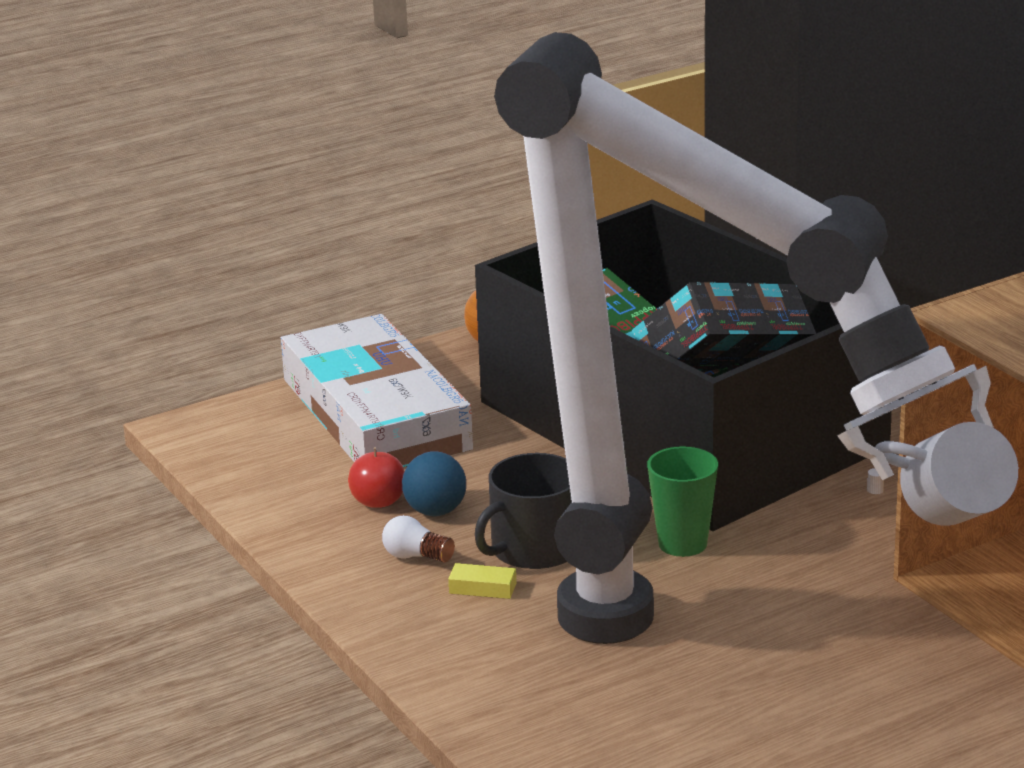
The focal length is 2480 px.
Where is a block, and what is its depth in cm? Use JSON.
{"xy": [482, 581], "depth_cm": 241.9}
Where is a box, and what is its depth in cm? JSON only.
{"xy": [726, 323], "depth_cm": 253.8}
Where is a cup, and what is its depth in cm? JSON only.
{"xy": [682, 498], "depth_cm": 244.0}
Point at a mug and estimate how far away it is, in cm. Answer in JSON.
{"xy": [955, 472], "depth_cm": 212.3}
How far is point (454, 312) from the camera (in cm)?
467.0
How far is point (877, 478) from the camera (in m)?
2.568
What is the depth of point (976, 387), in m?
2.180
